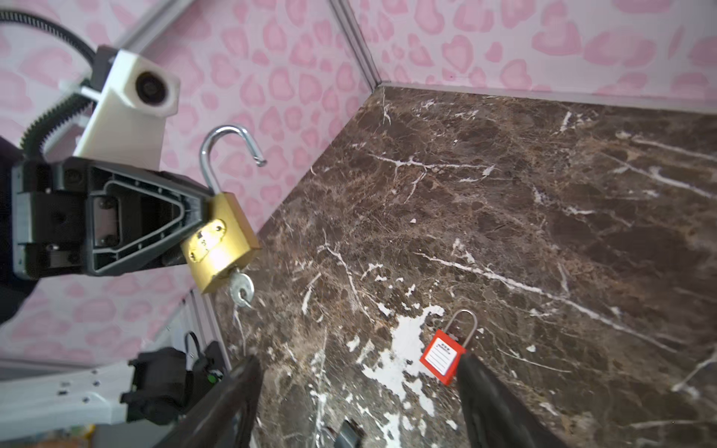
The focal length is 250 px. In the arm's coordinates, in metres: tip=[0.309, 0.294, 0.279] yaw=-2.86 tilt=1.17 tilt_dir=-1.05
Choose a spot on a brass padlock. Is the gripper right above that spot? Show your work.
Brass padlock: pixel (219, 248)
Going straight down, the gripper lands at: (472, 402)
Gap right in the picture ≈ -0.078 m
Gap up in the picture ≈ 0.062 m
Picture right, in the arm's axes = (cos(yaw), sin(yaw)) = (cos(-2.86), sin(-2.86)) = (-0.961, -0.278)
Picture up, in the arm's axes = (-sin(yaw), cos(yaw)) = (0.278, -0.961)
Move = gap right · picture right + gap up · picture up = -0.078 · (-0.961, -0.278) + 0.062 · (0.278, -0.961) = (0.092, -0.038) m
New position = tip + move = (0.309, 0.294) + (0.092, -0.038) = (0.401, 0.256) m
Distance to move = √(0.092² + (-0.038)²) = 0.100 m
Lined up (within 0.02 m)? 0.100 ≥ 0.02, so no
